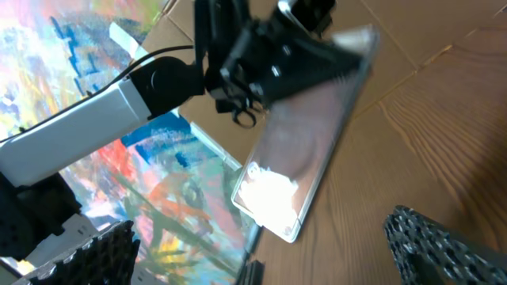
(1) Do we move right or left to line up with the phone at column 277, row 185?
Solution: From what I can see, right.
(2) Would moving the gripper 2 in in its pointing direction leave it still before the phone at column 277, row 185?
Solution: yes
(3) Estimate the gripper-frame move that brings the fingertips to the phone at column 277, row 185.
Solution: Move 0.8 in to the right, 1.7 in down and 3.7 in forward.
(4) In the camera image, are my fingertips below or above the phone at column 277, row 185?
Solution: The fingertips appear below the phone at column 277, row 185 in the camera image.
